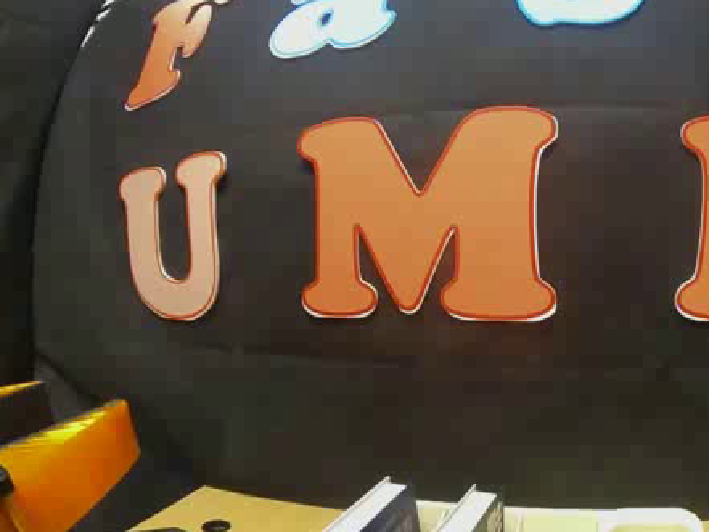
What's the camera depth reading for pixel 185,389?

872 millimeters

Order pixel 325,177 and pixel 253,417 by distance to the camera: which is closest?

pixel 325,177

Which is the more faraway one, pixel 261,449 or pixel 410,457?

pixel 261,449

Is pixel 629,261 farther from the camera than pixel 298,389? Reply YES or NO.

NO

